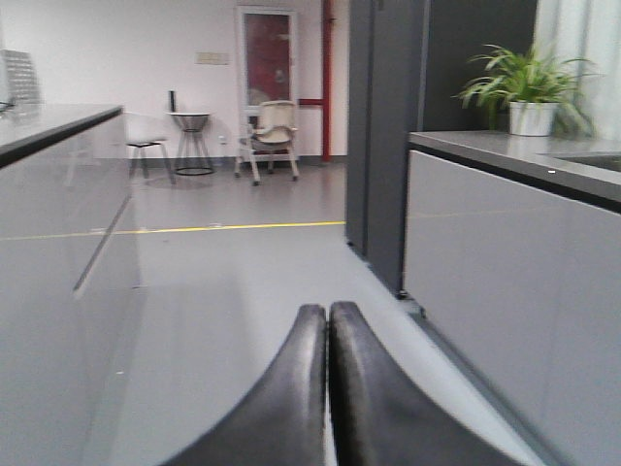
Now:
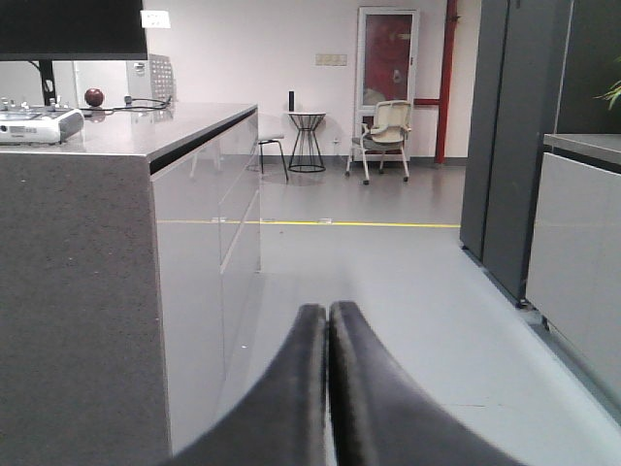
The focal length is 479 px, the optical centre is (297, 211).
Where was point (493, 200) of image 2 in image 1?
[372, 197]
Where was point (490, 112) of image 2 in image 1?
[364, 111]
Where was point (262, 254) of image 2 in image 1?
[141, 268]
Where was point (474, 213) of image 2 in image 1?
[356, 210]
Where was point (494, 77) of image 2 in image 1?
[366, 76]
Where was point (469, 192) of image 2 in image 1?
[350, 190]
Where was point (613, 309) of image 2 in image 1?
[482, 297]
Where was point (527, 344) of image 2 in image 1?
[409, 336]
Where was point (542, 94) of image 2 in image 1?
[409, 93]
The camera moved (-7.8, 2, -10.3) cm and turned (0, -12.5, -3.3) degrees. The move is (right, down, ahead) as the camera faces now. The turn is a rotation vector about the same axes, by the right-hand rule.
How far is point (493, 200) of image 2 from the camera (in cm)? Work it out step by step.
Same point in image 1: (372, 197)
Lens distortion: small
Corrected for the turn = (372, 197) rotated by (0, 12.5, 3.3) degrees = (485, 204)
Parallax in x = 485 - 493 = -8 px, too small to triangulate
Depth by eye ≈ 270.2 cm
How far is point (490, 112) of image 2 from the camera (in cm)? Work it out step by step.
Same point in image 1: (364, 111)
Lens distortion: small
Corrected for the turn = (364, 111) rotated by (0, 12.5, 3.3) degrees = (482, 113)
Parallax in x = 482 - 490 = -8 px, too small to triangulate
Depth by eye ≈ 274.9 cm
